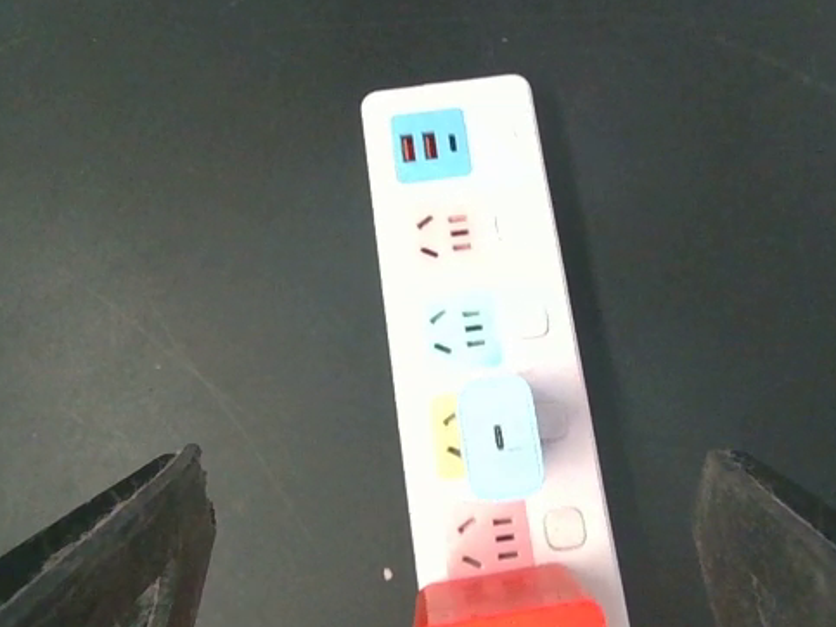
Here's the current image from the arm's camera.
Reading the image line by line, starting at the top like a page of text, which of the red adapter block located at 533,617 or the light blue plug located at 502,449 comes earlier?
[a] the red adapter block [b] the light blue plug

[b]

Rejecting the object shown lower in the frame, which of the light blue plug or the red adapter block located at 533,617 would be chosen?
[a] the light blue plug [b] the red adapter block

[a]

